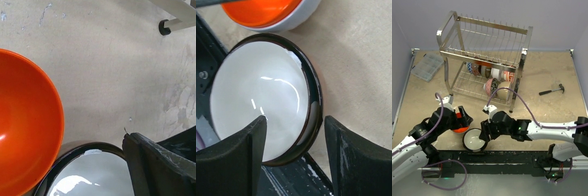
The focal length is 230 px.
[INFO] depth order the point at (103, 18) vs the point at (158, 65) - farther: point at (158, 65)
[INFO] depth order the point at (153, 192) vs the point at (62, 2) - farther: point at (62, 2)
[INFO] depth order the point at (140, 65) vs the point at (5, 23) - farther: point at (140, 65)
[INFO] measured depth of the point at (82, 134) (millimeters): 287
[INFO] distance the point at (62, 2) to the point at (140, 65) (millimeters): 144
